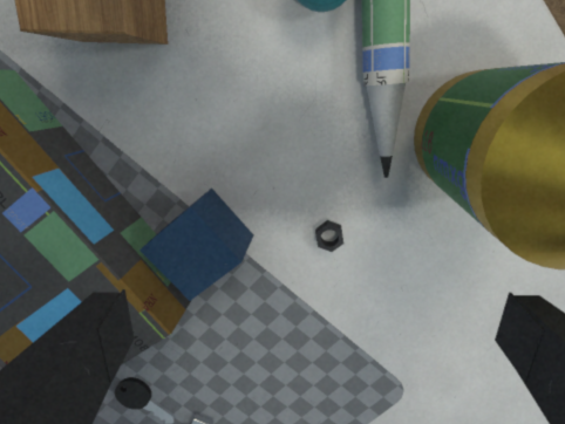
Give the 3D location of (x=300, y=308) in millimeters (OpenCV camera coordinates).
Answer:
(10, 52, 207)

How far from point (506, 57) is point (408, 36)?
4.7 centimetres

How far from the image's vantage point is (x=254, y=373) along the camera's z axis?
0.223 meters

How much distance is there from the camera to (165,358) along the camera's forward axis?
0.743 ft

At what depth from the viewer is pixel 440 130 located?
0.136m

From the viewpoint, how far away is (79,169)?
17.9 cm

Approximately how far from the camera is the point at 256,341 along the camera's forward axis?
216 millimetres

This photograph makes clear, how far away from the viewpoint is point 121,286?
162 mm

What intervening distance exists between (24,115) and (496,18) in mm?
201

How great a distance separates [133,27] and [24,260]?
0.337 feet

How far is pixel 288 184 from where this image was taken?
18.6 centimetres

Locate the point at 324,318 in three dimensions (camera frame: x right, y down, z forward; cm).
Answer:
(2.3, 5.8, 20.8)

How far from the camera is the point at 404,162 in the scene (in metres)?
0.177
